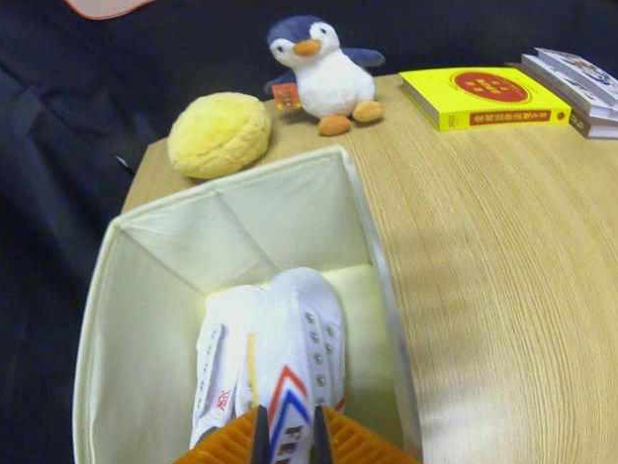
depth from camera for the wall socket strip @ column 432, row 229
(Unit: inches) I can't spot any wall socket strip.
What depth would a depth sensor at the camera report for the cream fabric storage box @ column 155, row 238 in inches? 10.1 in, roughly.
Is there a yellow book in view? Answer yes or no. Yes.
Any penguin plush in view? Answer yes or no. Yes.
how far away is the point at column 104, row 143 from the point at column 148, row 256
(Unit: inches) Straight line: 30.3 in.
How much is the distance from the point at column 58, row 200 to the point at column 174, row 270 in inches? About 28.0 in.
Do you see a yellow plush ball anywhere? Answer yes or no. Yes.
